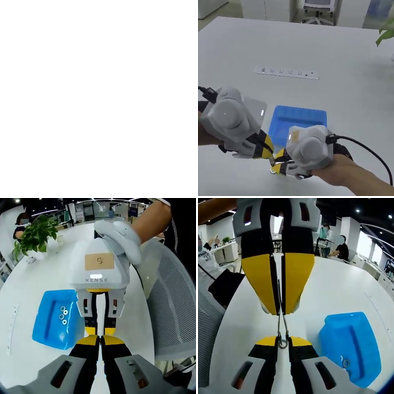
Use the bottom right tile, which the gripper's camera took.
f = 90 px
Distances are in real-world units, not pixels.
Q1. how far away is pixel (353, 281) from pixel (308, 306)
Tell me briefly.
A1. Roughly 0.359 m.

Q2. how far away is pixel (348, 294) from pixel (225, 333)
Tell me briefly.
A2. Roughly 0.412 m.

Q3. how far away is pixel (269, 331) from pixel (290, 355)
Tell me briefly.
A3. Roughly 0.104 m.

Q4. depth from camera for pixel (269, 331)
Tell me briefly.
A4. 0.159 m from the camera.

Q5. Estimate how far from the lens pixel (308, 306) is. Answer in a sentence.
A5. The depth is 0.228 m.

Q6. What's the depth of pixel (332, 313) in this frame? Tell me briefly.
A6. Looks like 0.219 m.

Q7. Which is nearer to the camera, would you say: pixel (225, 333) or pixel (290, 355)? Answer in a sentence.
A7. It's pixel (290, 355).

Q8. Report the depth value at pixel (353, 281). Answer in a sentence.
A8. That's 0.408 m.

